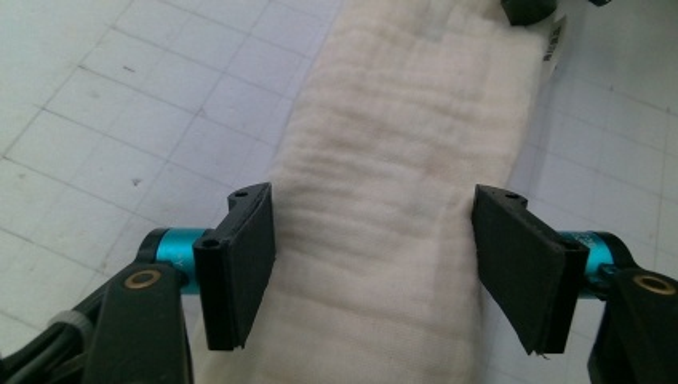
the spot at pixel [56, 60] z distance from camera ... 126mm
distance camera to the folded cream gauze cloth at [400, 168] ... 100mm
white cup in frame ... no
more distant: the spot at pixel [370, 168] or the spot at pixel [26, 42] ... the spot at pixel [26, 42]
